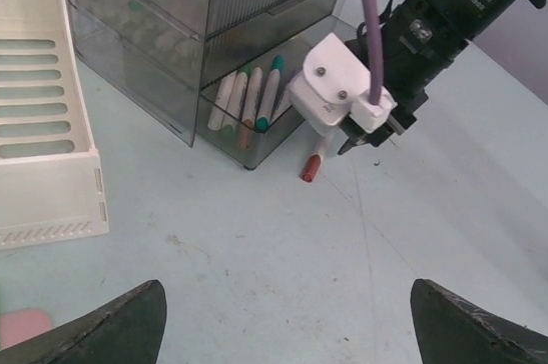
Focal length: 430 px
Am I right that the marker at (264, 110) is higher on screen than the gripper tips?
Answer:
yes
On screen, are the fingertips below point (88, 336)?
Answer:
no
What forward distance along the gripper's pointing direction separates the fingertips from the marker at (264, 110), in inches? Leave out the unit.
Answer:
12.0
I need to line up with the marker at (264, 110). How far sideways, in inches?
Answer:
0.9 to the left
